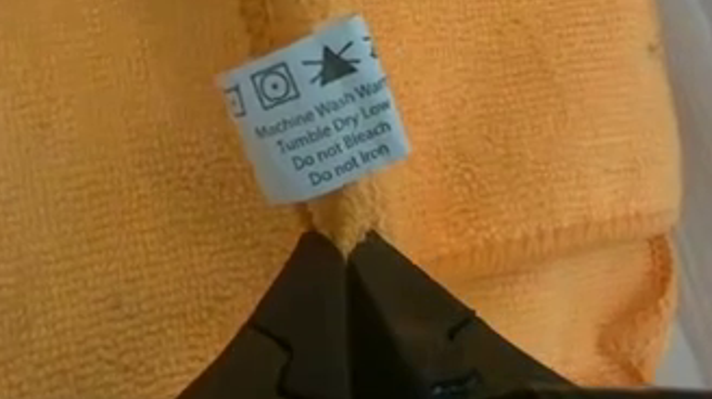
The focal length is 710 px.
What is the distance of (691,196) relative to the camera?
181mm

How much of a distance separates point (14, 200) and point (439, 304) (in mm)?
78

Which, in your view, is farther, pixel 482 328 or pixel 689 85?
pixel 689 85

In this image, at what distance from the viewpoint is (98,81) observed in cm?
12.3

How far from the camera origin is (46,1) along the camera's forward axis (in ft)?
0.395

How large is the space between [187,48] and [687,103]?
124 mm

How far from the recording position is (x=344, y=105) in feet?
0.348

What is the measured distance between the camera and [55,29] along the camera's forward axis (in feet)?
0.396

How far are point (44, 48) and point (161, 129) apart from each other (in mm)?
26

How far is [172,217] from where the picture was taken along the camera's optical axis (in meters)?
0.127

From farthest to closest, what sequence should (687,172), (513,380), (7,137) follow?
(687,172) > (7,137) > (513,380)

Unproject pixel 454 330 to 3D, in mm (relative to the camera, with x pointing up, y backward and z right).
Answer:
(-13, -75, 10)

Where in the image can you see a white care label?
[313,129]

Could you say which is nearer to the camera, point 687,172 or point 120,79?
point 120,79

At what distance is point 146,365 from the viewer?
4.87 inches

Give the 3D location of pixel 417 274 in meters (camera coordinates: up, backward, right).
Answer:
(-0.009, -0.091, 0.007)

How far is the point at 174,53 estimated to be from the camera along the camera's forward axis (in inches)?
5.05

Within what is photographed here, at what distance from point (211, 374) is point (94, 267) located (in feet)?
0.217
